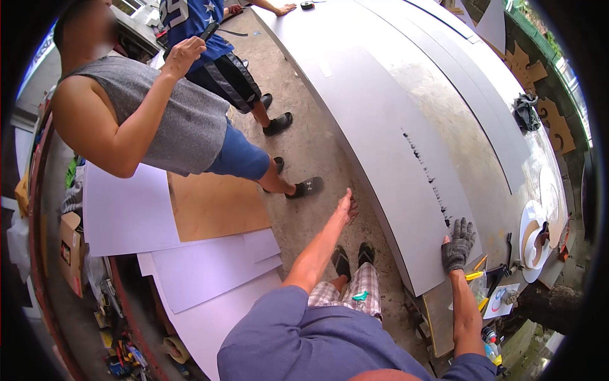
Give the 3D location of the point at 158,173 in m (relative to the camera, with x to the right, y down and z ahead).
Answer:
(-0.721, -0.119, 0.799)

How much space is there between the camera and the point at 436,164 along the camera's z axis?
53.3cm

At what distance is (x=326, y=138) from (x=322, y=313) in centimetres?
122.7

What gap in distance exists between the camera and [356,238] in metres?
1.286

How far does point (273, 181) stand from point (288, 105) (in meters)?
0.894

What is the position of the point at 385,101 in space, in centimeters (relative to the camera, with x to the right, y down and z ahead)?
(31.0, -34.5, 59.6)

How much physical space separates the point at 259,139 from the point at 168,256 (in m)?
1.161

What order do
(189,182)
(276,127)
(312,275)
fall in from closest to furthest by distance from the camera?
(312,275)
(189,182)
(276,127)

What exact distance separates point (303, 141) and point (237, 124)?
2.182ft

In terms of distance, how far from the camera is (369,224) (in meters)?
1.281

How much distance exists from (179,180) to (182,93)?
0.625 meters

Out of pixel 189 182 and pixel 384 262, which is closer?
pixel 189 182

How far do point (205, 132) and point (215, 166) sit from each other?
0.135 meters

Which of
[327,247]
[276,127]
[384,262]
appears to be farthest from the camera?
[276,127]

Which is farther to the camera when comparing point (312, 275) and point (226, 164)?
point (226, 164)

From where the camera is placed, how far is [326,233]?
1.750 ft

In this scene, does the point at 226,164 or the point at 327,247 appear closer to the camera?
the point at 327,247

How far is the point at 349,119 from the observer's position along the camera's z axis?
620mm

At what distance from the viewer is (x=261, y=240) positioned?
1.306 metres

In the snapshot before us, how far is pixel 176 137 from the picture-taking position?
1.522 feet

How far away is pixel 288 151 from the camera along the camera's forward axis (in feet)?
4.929

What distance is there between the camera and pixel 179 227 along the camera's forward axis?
0.812 meters

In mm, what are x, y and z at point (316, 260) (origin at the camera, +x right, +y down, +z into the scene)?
(39, 156, 454)
